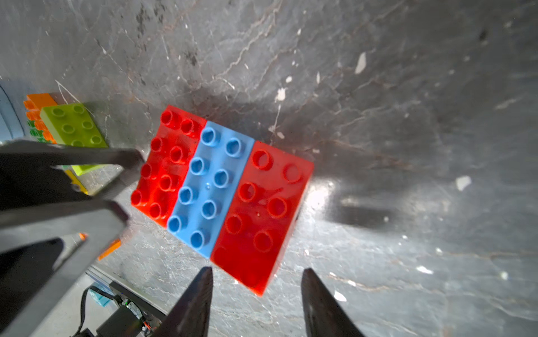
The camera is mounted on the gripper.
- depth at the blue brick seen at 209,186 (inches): 3.9
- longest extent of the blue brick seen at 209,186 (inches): 2.4
